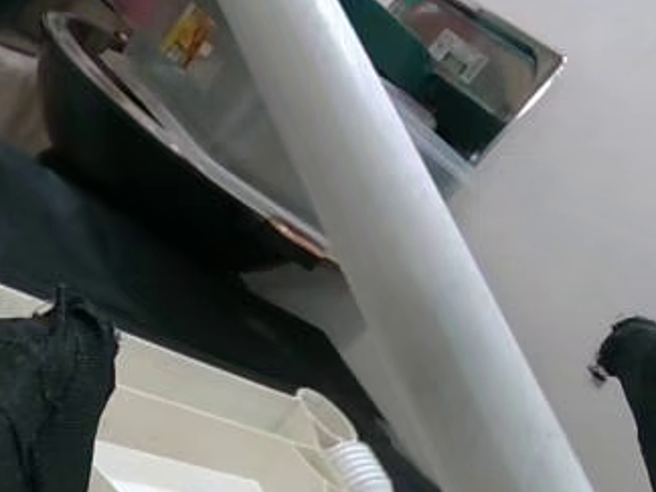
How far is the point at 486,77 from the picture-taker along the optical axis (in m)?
0.905

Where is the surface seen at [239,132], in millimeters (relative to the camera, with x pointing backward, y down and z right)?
(-713, -98, -76)

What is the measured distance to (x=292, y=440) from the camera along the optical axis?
550 millimetres

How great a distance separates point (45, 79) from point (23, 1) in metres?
0.267

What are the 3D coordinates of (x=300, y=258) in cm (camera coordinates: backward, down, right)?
(-74.7, 1.1, -2.4)

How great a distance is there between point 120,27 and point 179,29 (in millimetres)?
142

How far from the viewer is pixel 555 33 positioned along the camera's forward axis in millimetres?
895

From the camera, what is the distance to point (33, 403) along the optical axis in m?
0.077

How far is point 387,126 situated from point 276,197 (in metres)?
0.521

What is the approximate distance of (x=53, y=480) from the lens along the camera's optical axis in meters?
0.082

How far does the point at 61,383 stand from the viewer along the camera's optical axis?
0.086 meters

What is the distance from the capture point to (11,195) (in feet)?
1.930

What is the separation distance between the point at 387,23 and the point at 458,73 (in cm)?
18.7

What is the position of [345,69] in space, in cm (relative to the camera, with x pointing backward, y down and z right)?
(-23.9, -5.1, 0.5)

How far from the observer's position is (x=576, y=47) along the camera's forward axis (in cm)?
87.5

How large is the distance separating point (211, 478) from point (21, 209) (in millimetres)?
251

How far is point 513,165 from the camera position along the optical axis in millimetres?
867
